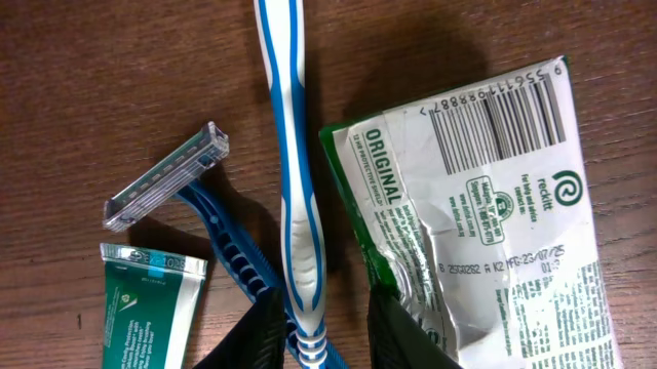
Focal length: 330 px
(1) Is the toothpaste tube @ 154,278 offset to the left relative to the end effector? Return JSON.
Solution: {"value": true}
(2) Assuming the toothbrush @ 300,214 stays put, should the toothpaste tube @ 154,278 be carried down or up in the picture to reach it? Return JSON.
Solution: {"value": "up"}
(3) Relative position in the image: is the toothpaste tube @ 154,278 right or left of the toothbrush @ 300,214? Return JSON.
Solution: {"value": "left"}
